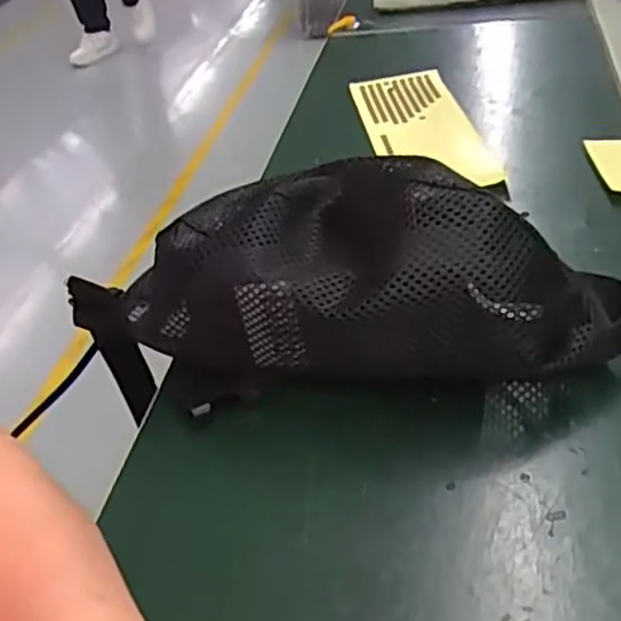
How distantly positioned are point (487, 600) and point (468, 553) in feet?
0.07

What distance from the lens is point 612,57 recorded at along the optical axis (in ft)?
2.46

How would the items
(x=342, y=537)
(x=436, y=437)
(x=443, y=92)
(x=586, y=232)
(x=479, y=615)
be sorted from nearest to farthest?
(x=479, y=615), (x=342, y=537), (x=436, y=437), (x=586, y=232), (x=443, y=92)

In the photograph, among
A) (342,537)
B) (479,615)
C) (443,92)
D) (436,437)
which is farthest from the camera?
(443,92)

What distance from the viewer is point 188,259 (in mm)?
407

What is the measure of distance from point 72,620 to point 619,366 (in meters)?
0.29

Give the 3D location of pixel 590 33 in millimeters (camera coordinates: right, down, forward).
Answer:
(299, -296, 783)

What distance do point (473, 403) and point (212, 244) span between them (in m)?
0.16

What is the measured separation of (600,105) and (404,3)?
33.0 centimetres

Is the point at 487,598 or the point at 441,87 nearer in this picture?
the point at 487,598

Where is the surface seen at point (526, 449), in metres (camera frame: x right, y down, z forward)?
(0.106, 0.068, 0.354)

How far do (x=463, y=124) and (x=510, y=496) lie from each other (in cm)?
42.8

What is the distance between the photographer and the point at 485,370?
36.3 cm

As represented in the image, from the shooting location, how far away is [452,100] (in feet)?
2.21

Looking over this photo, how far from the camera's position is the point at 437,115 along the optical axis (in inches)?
26.62

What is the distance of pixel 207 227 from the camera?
1.316 feet

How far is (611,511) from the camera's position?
0.32 metres

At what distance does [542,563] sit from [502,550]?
1.7 centimetres

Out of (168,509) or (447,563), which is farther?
(168,509)

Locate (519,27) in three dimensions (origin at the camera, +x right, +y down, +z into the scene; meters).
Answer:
(0.235, -0.318, 0.825)

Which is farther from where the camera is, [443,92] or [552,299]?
[443,92]

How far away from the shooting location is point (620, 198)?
50.6 cm

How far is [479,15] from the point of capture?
85.6 centimetres
